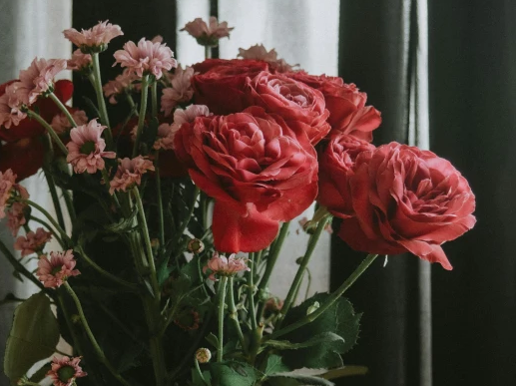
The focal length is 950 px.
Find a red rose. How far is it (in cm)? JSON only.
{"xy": [249, 175], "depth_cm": 52.0}
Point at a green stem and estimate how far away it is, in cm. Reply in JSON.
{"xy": [303, 266], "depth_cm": 61.6}
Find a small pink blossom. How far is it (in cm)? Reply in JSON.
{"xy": [145, 58], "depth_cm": 58.3}
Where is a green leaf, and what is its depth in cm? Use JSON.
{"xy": [30, 336], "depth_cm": 64.7}
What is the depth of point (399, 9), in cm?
77.0
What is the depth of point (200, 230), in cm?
66.0
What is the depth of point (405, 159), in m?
0.555
